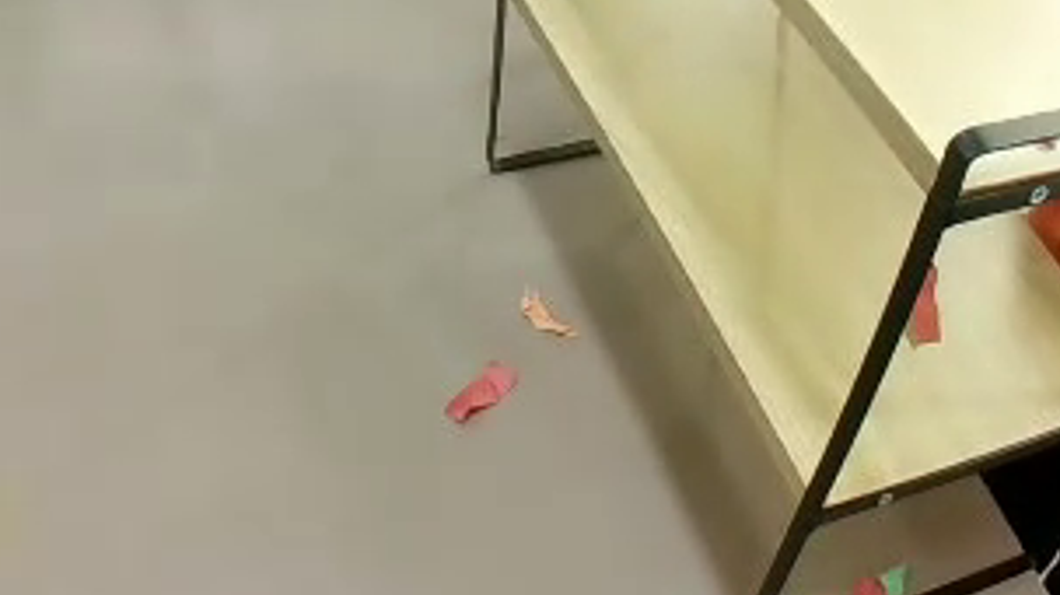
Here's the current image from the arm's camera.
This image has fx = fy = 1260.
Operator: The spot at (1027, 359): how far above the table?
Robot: 0.157 m.
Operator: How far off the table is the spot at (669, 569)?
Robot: 0.000 m.
